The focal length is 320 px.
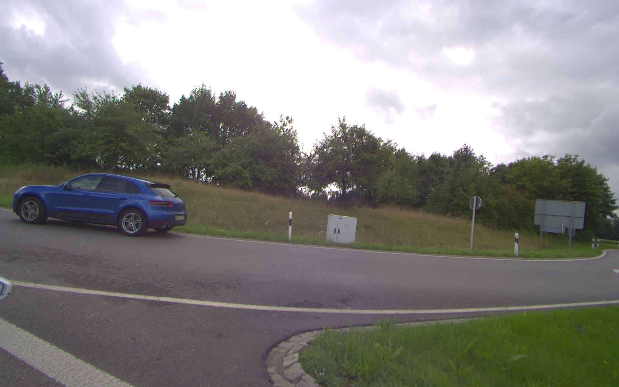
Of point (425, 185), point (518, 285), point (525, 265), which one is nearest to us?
point (518, 285)

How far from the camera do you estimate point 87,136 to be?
72.9ft

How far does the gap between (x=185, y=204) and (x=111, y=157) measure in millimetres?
21431

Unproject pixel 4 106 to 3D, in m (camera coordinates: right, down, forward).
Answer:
(-28.70, -8.64, 29.78)

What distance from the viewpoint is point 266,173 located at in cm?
2520

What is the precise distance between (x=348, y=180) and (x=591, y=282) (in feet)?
46.0

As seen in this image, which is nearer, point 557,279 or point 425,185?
point 557,279

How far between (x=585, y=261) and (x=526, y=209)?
57.9 ft

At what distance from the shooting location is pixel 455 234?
21629 millimetres

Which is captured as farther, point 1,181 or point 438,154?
point 438,154

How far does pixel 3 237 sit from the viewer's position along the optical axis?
649 cm

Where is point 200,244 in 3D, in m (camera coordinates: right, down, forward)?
(-2.95, 1.10, 8.51)

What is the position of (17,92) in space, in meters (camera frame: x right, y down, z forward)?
(-31.82, -11.45, 34.53)

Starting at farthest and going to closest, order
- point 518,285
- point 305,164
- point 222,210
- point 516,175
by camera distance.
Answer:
1. point 516,175
2. point 305,164
3. point 222,210
4. point 518,285

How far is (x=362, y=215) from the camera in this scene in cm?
2153

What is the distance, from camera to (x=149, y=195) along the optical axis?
28.5 feet

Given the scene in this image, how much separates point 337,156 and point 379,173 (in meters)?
3.28

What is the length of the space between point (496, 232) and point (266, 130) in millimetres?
20482

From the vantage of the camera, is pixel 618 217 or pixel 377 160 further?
pixel 618 217

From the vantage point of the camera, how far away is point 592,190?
4289cm

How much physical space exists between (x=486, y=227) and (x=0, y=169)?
37813 mm

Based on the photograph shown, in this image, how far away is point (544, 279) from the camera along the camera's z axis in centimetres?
956

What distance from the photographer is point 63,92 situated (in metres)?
37.0
